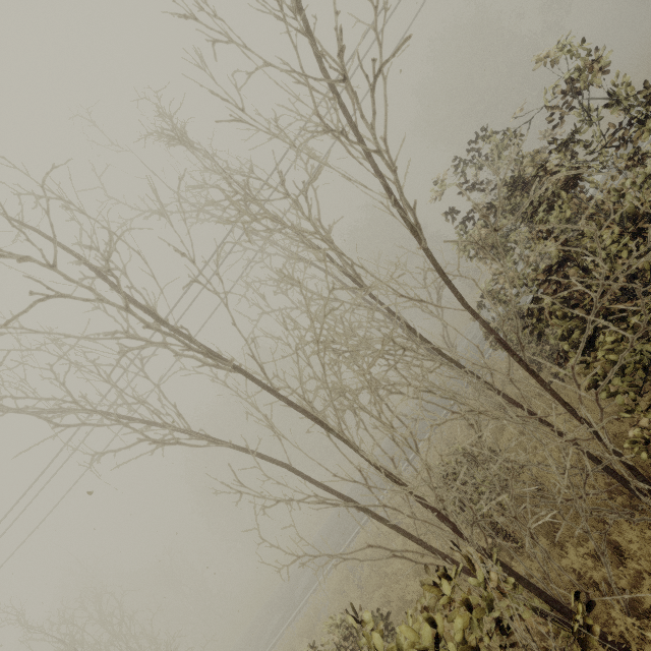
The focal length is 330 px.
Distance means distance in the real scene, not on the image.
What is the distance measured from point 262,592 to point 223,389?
64.5 ft

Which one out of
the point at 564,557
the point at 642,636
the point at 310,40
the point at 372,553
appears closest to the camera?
the point at 310,40

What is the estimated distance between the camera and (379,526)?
520 inches

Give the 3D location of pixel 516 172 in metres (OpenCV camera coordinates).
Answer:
(4.12, -3.31, 7.04)

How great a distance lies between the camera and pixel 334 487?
2822 cm

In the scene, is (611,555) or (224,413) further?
(224,413)

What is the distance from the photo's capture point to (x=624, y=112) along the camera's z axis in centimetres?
454

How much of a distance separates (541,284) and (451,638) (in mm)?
5103

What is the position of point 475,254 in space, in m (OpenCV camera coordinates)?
(3.27, -1.54, 7.09)

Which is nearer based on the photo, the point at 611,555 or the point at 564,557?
the point at 611,555

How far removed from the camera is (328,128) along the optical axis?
3.76 meters

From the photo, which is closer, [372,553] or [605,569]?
[605,569]

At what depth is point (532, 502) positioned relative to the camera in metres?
6.94

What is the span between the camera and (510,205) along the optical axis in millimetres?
6551

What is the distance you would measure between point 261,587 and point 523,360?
1241 inches

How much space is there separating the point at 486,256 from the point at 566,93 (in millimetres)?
3522

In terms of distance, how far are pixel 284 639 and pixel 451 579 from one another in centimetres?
1827

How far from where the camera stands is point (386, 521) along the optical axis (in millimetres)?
5426

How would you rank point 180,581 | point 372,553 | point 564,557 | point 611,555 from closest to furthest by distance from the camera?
point 611,555, point 564,557, point 372,553, point 180,581
